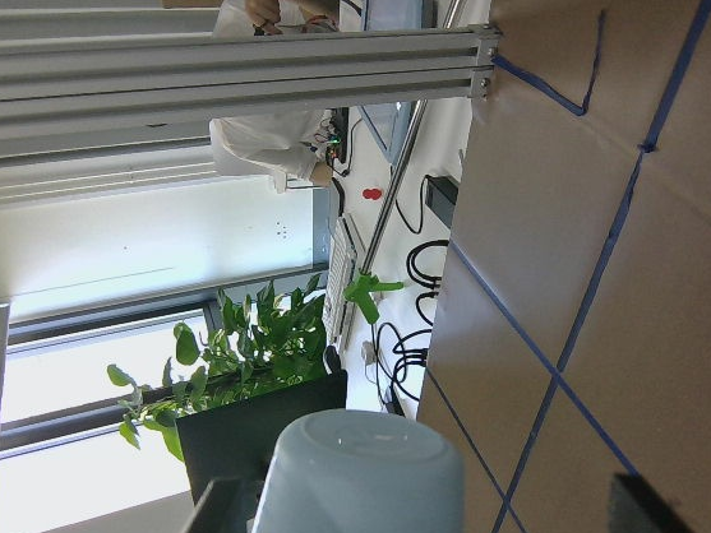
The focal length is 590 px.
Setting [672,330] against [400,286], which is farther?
[400,286]

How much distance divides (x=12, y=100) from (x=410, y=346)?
0.750 metres

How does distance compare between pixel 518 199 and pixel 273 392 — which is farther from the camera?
pixel 273 392

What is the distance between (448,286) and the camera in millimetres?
785

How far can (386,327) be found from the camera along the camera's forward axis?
125.3cm

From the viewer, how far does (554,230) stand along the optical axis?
0.548 metres

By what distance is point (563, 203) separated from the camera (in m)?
0.529

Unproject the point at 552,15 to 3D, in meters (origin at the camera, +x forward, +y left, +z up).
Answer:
(0.499, -0.168, 0.215)

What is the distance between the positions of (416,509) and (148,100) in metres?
0.434

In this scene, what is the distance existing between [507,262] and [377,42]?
10.46 inches

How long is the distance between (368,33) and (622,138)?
0.789 ft

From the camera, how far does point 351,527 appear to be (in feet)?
0.513

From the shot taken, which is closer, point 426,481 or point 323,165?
point 426,481

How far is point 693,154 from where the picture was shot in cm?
39.2

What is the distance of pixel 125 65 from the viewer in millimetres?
478

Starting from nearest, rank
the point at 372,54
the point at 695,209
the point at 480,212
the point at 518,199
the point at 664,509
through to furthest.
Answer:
the point at 664,509 < the point at 695,209 < the point at 372,54 < the point at 518,199 < the point at 480,212

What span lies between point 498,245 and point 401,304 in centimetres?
52.0

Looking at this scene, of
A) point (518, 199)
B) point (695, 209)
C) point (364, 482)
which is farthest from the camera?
point (518, 199)

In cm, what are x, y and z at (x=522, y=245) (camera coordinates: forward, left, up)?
(60.1, -17.2, 2.2)

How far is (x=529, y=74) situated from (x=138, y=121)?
1.138 ft

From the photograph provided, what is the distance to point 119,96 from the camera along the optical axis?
486 millimetres

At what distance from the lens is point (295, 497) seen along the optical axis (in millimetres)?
164

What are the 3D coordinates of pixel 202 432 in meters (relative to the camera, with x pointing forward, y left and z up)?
(1.042, 0.267, -0.291)
